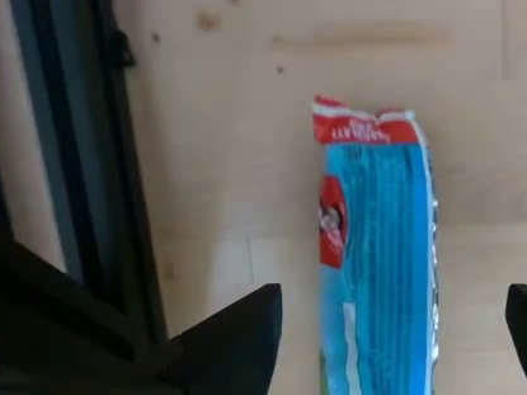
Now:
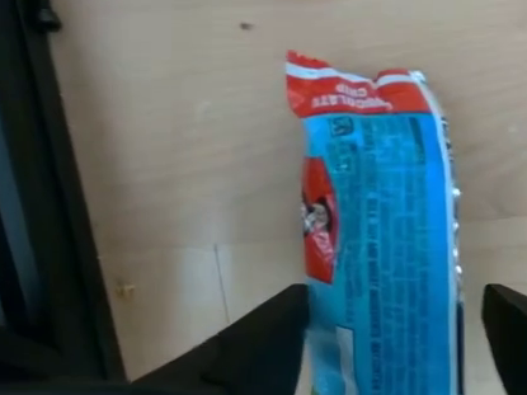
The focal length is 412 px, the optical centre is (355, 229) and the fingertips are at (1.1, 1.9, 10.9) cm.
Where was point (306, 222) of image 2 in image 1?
[322, 222]
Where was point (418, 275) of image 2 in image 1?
[406, 264]
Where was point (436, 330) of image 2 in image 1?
[417, 304]
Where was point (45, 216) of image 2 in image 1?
[118, 212]
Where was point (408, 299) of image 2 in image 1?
[397, 281]
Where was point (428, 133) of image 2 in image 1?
[416, 159]
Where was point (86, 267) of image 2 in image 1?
[146, 254]
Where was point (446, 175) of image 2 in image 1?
[428, 191]
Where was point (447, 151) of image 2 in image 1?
[430, 173]
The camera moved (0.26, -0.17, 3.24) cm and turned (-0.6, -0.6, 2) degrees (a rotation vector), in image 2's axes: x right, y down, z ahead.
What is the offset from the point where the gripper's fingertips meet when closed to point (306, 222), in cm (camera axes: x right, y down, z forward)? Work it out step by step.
In image 1: (322, 222)
Lens distortion: small
Corrected for the turn = (322, 222) rotated by (0.6, 0.6, -2) degrees = (326, 219)
Parallax in x = 326 - 306 = 20 px
Pixels from centre = 326 - 355 = -29 px
Depth = (focal length * move right - pixels from centre * move ahead) / parallax = (412 * 0.26 - (-29) * 3.24) / 20 = (107.12 - (-93.96)) / 20 = 201.08 / 20 = 10.1 cm
Right of the camera = (x - centre x) * depth / focal length = (306 - 355) * 10.1 / 412 = -1.2 cm
Down from the camera = (y - centre y) * depth / focal length = (222 - 229) * 10.1 / 412 = -0.2 cm
From the fingertips = (right, down, depth) - fingertips = (-1.2, -0.2, 10.1) - (1.1, 1.9, 10.9) = (-2.3, -2.1, -0.8) cm
Between the fingers? no
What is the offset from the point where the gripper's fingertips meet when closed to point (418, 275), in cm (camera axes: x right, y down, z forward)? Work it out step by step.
In image 1: (406, 264)
Lens distortion: small
Corrected for the turn = (406, 264) rotated by (0.6, 0.6, -2) degrees = (411, 258)
Parallax in y = 258 - 275 = -17 px
Pixels from centre = 258 - 229 = 29 px
Depth = (focal length * move down - pixels from centre * move ahead) / parallax = (412 * (-0.17) - 29 * 3.24) / (-17) = (-70.04 - 93.96) / (-17) = -164 / (-17) = 9.6 cm
Right of the camera = (x - centre x) * depth / focal length = (418 - 355) * 9.6 / 412 = 1.5 cm
Down from the camera = (y - centre y) * depth / focal length = (275 - 229) * 9.6 / 412 = 1.1 cm
From the fingertips = (right, down, depth) - fingertips = (1.5, 1.1, 9.6) - (1.1, 1.9, 10.9) = (0.4, -0.8, -1.3) cm
Between the fingers? maybe
